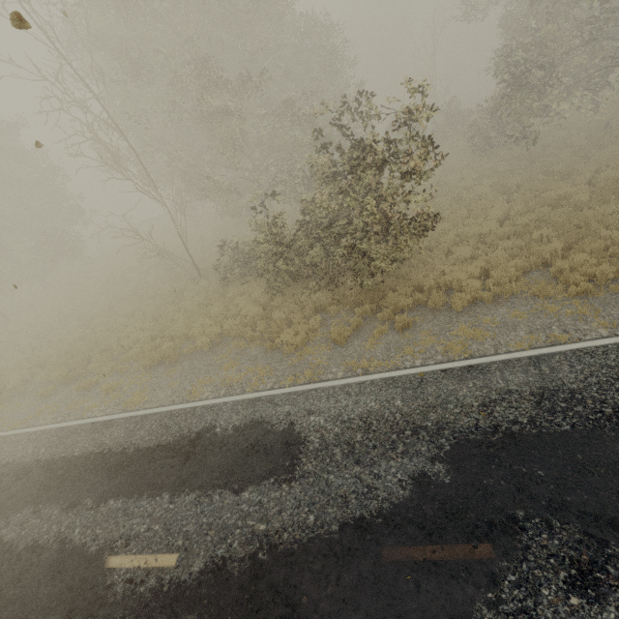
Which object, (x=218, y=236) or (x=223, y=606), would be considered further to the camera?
(x=218, y=236)

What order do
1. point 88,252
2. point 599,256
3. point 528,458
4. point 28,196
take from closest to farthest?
point 528,458 → point 599,256 → point 28,196 → point 88,252

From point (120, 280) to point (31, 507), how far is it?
57.8 ft

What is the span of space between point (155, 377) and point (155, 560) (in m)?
6.20

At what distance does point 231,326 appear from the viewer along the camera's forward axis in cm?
1169

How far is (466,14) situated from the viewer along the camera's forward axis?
20266 millimetres

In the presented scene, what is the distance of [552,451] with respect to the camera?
4.99 m

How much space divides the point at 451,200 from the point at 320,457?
47.3 feet

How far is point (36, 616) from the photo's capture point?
520 cm

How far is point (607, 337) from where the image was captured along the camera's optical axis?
6.63 metres

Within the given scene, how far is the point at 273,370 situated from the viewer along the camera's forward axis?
9.09 meters

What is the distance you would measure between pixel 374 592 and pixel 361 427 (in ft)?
8.56

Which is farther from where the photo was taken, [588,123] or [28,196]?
[28,196]

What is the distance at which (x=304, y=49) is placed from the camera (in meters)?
19.7

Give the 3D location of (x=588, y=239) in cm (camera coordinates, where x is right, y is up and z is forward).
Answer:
(837, 210, 929)

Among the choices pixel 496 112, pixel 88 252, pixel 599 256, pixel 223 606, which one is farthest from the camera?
pixel 88 252

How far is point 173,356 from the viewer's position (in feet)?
36.0

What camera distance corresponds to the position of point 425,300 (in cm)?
973

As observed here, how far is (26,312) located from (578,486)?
2897 centimetres

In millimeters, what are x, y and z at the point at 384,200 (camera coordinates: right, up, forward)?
(2047, 2972, 8453)

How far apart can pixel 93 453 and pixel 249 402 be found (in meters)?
4.31

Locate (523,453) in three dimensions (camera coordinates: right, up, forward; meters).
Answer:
(3.53, -2.36, 5.09)

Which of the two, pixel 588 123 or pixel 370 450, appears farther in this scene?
pixel 588 123
